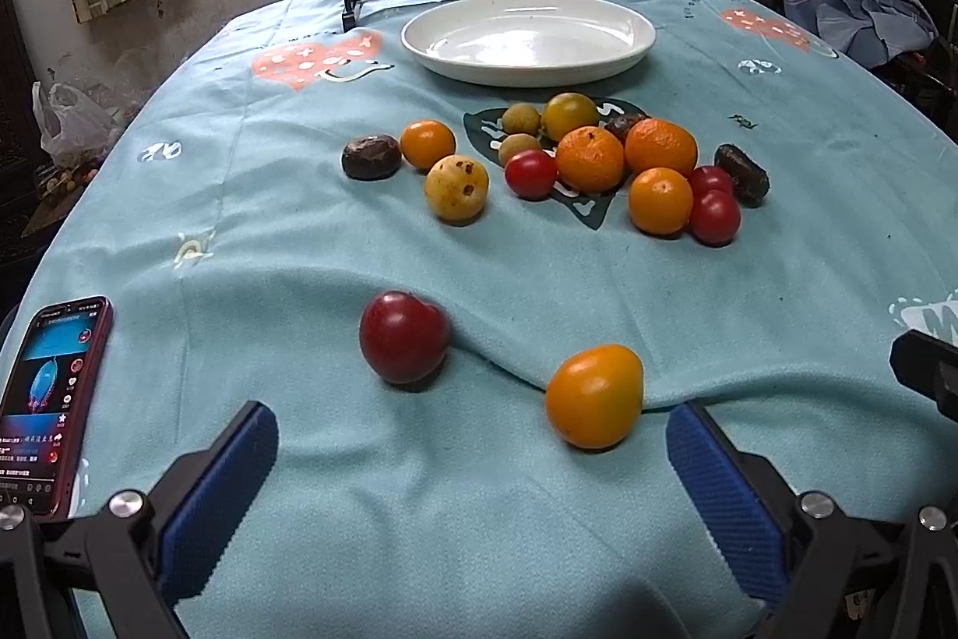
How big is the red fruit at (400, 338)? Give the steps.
True size ≈ 3.8 cm
Opposite edges: (360, 321), (443, 357)
Size in the image = √((443 - 360)² + (357 - 321)²) = 90 px
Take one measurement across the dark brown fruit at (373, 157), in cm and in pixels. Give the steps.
True size ≈ 4.2 cm
Opposite edges: (341, 162), (401, 153)
Size in the image = √((401 - 341)² + (162 - 153)²) = 61 px
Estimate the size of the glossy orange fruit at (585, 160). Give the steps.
True size ≈ 4.3 cm
Opposite edges: (556, 160), (625, 160)
Size in the image = 625 - 556 = 69 px
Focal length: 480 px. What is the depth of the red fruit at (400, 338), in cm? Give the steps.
Depth = focal length × true size / size in the image = 480 × 3.8 / 90 = 20.3 cm
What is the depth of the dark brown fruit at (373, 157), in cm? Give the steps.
Depth = focal length × true size / size in the image = 480 × 4.2 / 61 = 33.0 cm
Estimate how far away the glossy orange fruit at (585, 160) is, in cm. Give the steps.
Depth = focal length × true size / size in the image = 480 × 4.3 / 69 = 29.9 cm
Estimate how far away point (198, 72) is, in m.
0.505
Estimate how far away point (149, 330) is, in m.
0.242
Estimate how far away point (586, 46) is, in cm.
45.3
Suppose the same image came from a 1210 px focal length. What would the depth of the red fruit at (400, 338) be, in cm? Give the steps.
Depth = focal length × true size / size in the image = 1210 × 3.8 / 90 = 51.1 cm
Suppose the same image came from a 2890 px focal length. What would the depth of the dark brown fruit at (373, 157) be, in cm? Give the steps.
Depth = focal length × true size / size in the image = 2890 × 4.2 / 61 = 199.0 cm
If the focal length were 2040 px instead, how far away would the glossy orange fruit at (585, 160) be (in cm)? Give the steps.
Depth = focal length × true size / size in the image = 2040 × 4.3 / 69 = 127.1 cm
